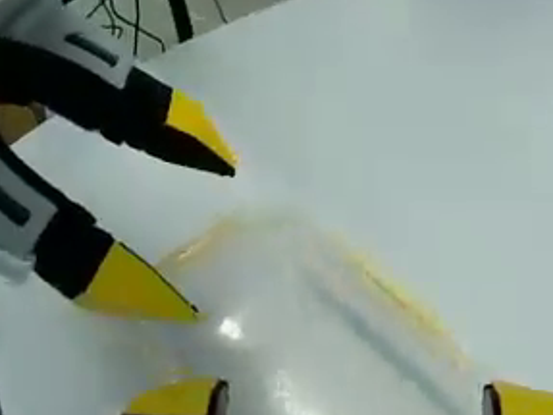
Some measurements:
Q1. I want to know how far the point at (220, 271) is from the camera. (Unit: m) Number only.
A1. 0.291

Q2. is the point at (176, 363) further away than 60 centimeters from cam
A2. Nope

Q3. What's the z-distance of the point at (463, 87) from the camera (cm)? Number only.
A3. 39.1

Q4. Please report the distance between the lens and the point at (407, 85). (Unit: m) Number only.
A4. 0.405

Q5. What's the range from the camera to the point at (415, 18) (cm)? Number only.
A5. 52.7

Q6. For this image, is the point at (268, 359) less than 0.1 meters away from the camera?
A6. Nope

